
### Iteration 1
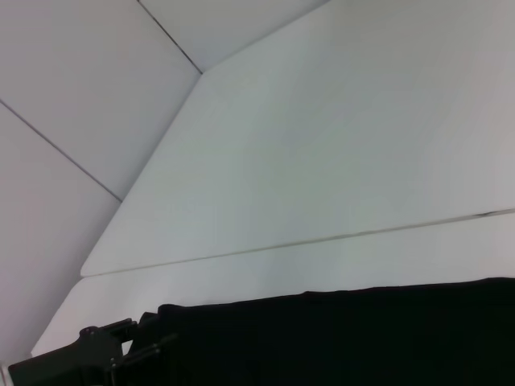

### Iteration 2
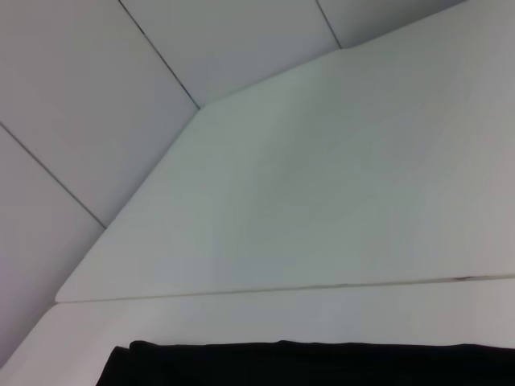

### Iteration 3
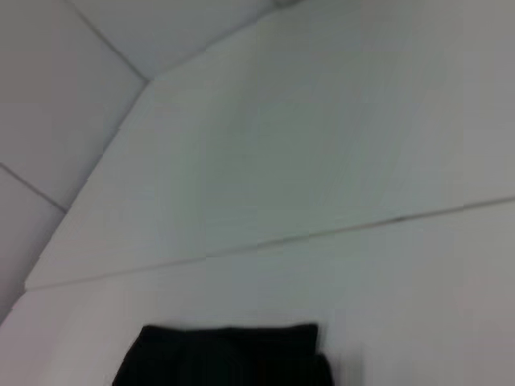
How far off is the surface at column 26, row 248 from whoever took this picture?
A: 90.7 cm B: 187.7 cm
A: 90.7 cm

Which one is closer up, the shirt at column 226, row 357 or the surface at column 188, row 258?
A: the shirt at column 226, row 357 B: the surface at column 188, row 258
A: the shirt at column 226, row 357

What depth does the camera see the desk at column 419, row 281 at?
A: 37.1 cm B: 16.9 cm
A: 37.1 cm

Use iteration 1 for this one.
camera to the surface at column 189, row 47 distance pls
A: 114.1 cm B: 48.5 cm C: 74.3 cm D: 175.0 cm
A: 114.1 cm

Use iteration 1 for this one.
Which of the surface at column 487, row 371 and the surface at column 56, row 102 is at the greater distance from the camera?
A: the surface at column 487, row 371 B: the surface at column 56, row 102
B: the surface at column 56, row 102

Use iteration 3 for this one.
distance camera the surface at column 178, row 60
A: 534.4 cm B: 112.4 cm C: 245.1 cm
B: 112.4 cm

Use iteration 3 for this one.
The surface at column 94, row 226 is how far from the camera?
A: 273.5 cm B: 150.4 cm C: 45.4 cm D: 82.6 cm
D: 82.6 cm

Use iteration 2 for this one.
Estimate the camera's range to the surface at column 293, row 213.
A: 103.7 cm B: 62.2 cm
B: 62.2 cm

